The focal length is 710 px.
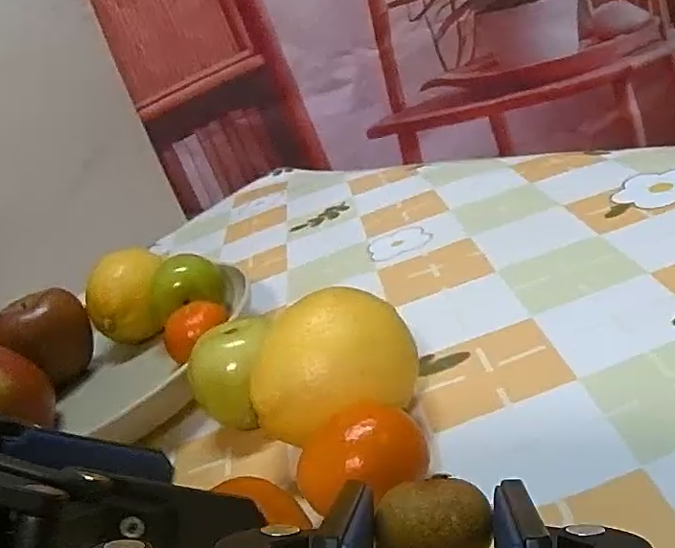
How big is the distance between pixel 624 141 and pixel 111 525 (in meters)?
0.939

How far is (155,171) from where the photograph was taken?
1250mm

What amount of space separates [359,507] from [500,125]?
0.874 m

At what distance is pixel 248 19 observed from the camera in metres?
0.878

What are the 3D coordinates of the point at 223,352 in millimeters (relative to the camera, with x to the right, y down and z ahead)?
(-46, 31, 288)

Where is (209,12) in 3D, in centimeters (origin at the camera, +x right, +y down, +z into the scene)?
(-17.1, -33.6, 87.2)

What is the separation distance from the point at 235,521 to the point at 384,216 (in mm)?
340

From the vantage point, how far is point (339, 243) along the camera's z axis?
1.553 ft

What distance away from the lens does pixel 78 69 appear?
119.3 cm

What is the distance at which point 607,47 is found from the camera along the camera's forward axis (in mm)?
891

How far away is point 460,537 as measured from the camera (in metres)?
0.131

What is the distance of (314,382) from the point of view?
0.774 feet

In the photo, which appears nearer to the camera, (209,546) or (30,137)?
(209,546)

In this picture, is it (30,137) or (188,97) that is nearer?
(188,97)

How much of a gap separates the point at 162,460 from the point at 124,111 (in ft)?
3.547

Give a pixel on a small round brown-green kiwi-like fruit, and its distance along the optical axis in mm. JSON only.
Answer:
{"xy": [435, 530], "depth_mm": 131}

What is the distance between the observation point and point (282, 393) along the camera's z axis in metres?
0.239

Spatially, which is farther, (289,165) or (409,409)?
(289,165)
